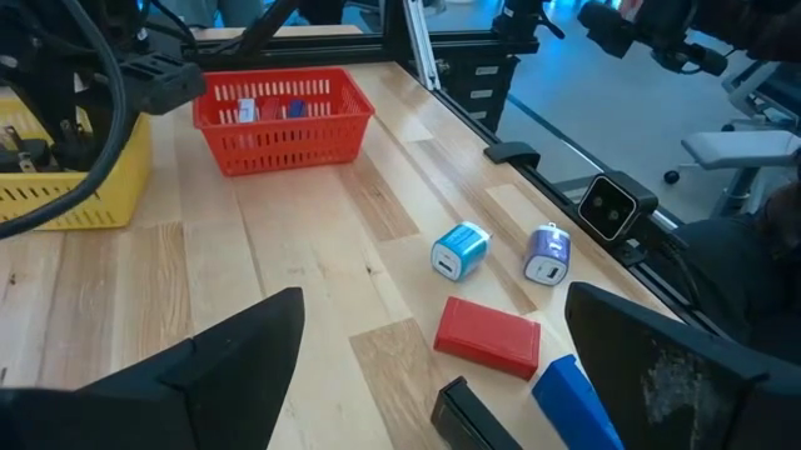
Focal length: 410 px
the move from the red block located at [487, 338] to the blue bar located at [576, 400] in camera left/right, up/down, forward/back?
right 0.038 m; down 0.022 m; back 0.040 m

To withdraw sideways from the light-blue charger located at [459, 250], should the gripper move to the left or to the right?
left

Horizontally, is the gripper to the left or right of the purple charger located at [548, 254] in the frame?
left

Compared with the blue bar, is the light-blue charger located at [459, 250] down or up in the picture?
up

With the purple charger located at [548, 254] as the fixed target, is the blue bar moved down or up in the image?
up

